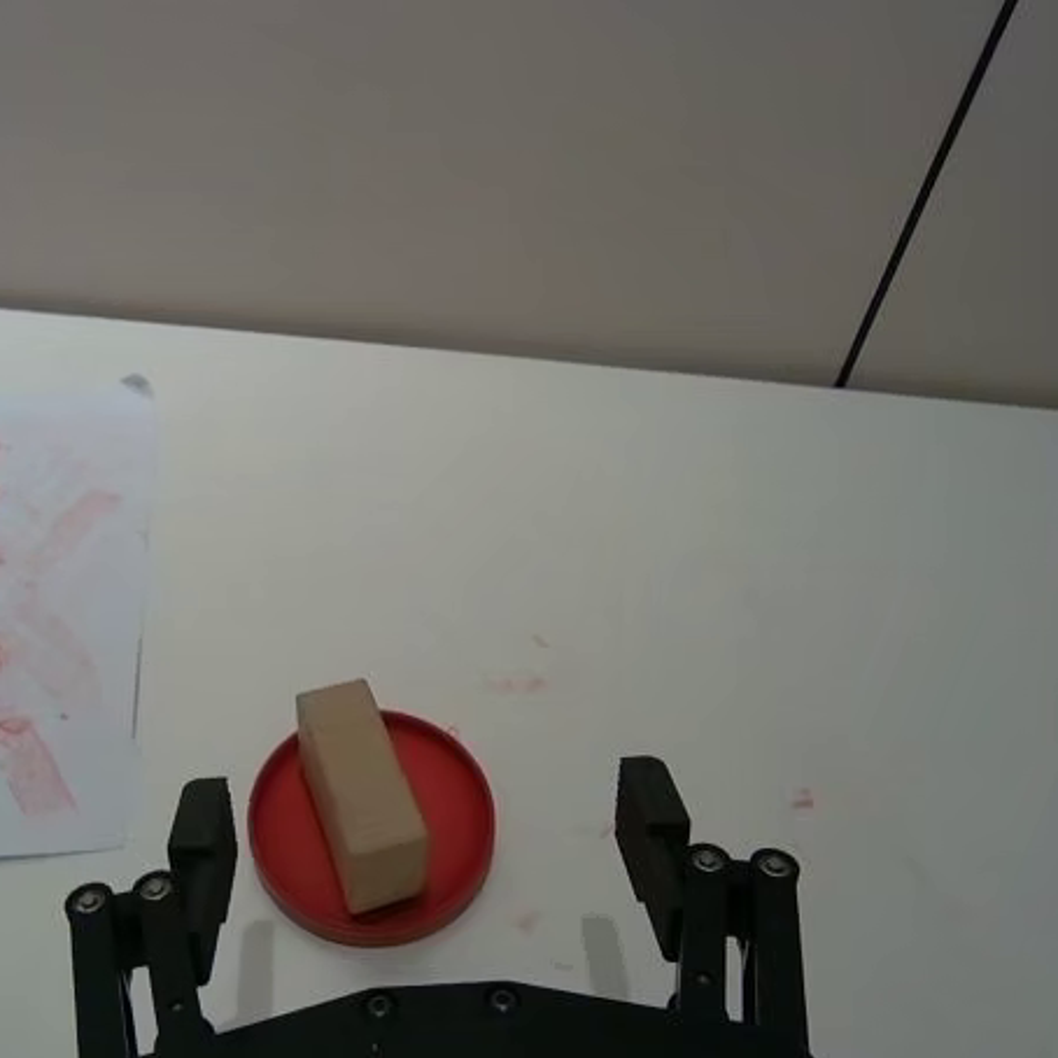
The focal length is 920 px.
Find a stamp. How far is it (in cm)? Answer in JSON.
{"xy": [360, 795], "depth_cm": 20.6}
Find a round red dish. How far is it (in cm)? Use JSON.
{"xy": [450, 821], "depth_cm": 23.8}
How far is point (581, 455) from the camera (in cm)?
35.8
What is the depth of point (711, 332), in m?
0.416
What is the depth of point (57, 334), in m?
0.382
